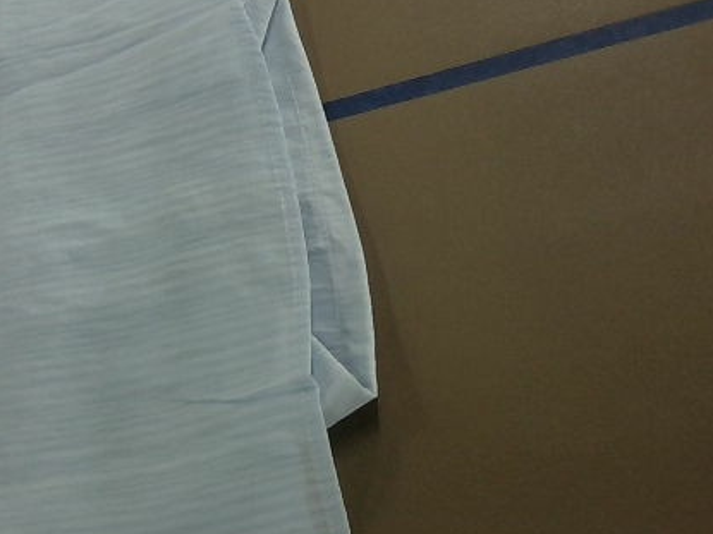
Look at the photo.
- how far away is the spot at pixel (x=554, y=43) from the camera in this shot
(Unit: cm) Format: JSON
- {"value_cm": 33.7}
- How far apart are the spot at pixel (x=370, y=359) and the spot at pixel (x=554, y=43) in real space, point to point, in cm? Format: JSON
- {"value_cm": 15.6}
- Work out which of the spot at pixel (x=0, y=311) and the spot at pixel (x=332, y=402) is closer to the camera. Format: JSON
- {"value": "spot at pixel (x=332, y=402)"}
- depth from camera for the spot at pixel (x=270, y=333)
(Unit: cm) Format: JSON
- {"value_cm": 32.6}
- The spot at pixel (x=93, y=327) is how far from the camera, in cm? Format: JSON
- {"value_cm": 34.9}
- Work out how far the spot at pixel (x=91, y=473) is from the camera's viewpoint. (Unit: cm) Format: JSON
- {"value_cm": 33.1}
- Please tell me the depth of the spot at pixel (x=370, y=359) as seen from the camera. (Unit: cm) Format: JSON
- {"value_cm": 31.5}
